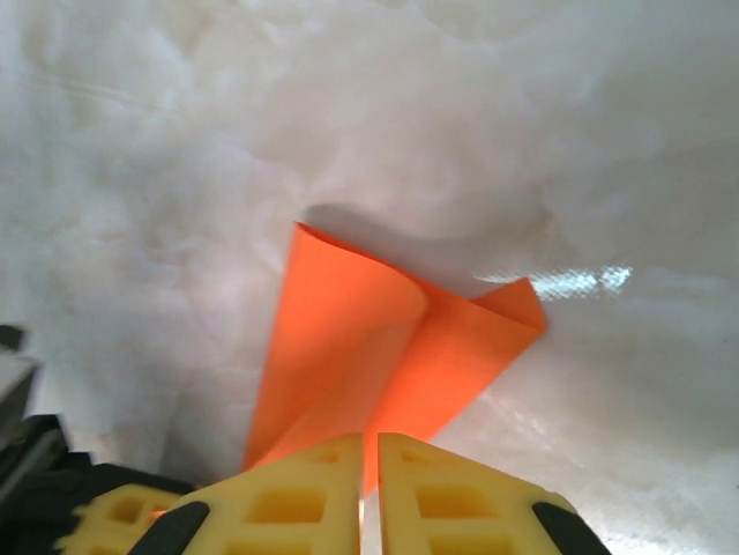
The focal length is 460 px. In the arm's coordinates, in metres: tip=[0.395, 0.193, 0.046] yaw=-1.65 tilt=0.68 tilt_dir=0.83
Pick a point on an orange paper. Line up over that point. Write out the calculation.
Orange paper: pixel (378, 352)
Spot straight below the gripper: (443, 405)
Offset right in the image ≈ -0.018 m
Offset up in the image ≈ 0.014 m
Image right, in the arm's axes = (cos(yaw), sin(yaw)) = (cos(-1.65), sin(-1.65)) = (-0.079, -0.997)
Image up, in the arm's axes = (-sin(yaw), cos(yaw)) = (0.997, -0.079)
Move = offset right × image right + offset up × image up = -0.018 × (-0.079, -0.997) + 0.014 × (0.997, -0.079) = (0.015, 0.017) m
Goal = tip + move = (0.395, 0.193) + (0.015, 0.017) = (0.410, 0.210) m
Distance to move = √(0.015² + 0.017²) = 0.023 m
Lined up already (within 0.02 m)? 0.023 ≥ 0.02, so no
